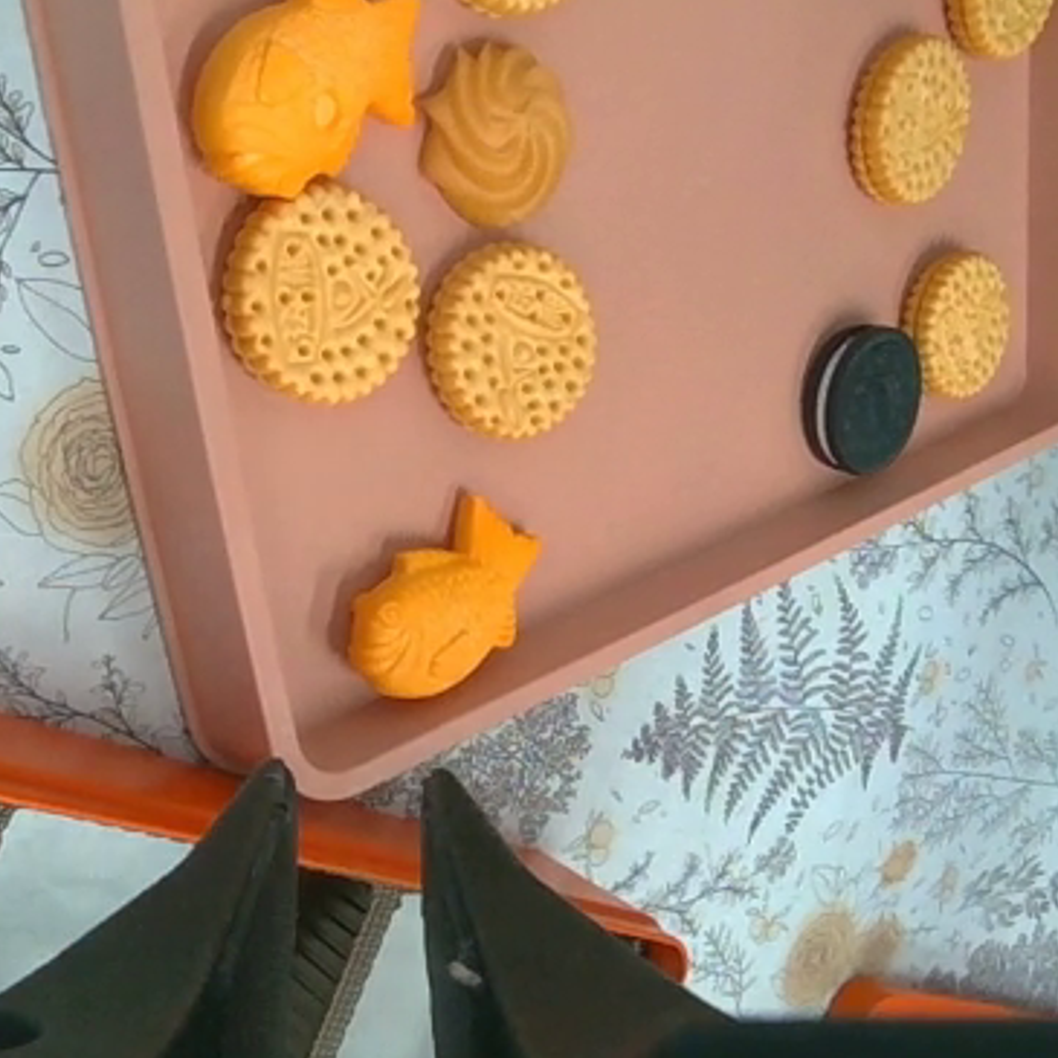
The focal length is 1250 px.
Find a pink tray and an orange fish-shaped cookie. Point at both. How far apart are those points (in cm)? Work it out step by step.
Pink tray: pixel (729, 242), depth ≈ 35.6 cm
Orange fish-shaped cookie: pixel (308, 62), depth ≈ 25.6 cm
Offset in the image plane ≈ 11.5 cm
Depth offset = 35.6 - 25.6 = 10.0 cm
Distance = sqrt(offset in the image plane^2 + depth offset^2) = sqrt(11.5^2 + 10.0^2) = 15.2 cm
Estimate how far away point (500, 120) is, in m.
0.290
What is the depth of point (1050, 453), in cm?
51.1
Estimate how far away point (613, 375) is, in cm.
34.4
